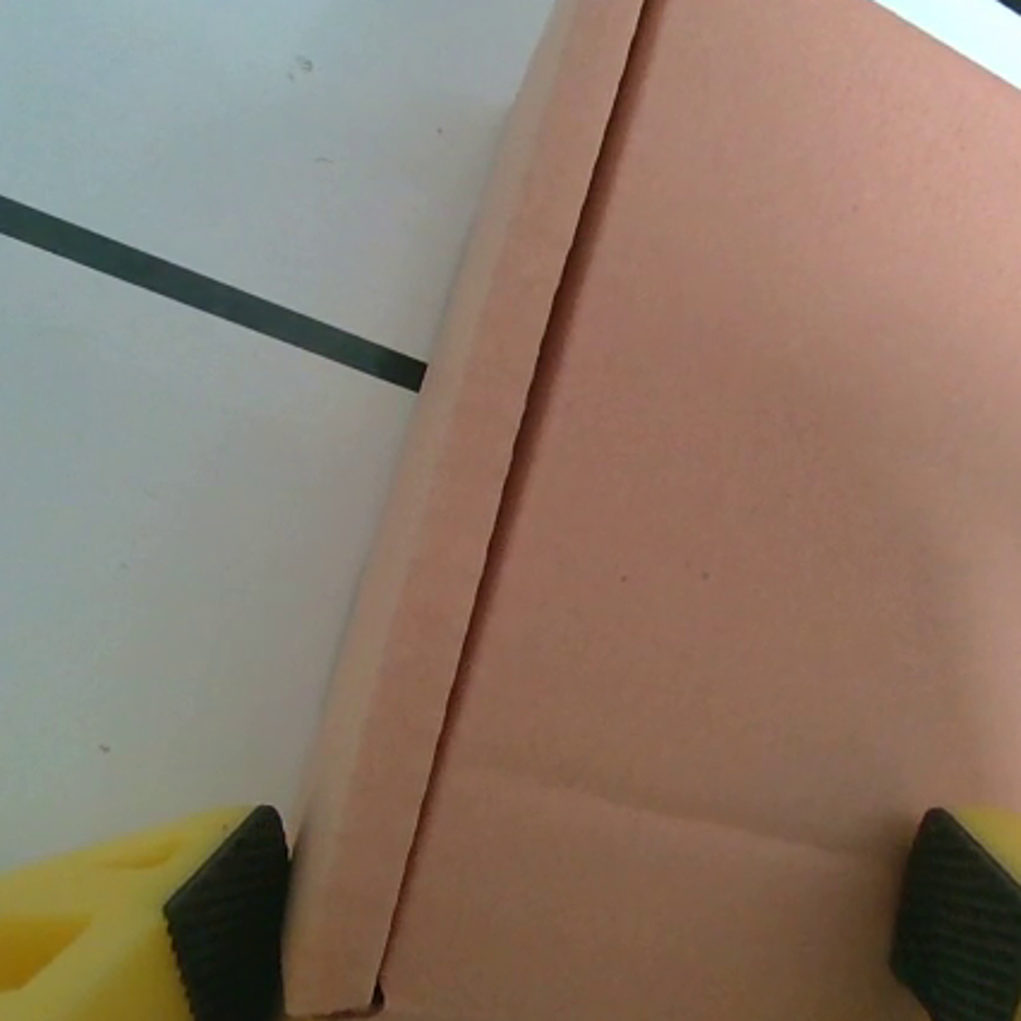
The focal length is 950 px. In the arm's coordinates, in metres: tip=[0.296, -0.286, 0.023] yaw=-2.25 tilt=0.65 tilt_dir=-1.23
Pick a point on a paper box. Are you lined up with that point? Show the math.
Paper box: at (880, 463)
Where the gripper would land if it went straight down: (599, 856)
Offset right in the image ≈ 0.022 m
Offset up in the image ≈ 0.038 m
Image right, in the arm's axes = (cos(yaw), sin(yaw)) = (cos(-2.25), sin(-2.25)) = (-0.628, -0.778)
Image up, in the arm's axes = (-sin(yaw), cos(yaw)) = (0.778, -0.628)
Move = offset right * image right + offset up * image up = 0.022 * (-0.628, -0.778) + 0.038 * (0.778, -0.628) = (0.016, -0.041) m
Target = tip + move = (0.296, -0.286) + (0.016, -0.041) = (0.312, -0.327) m
Length of the move = sqrt(0.016^2 + (-0.041)^2) = 0.044 m
Lined up (within 0.02 m)? 0.044 >= 0.02, so no
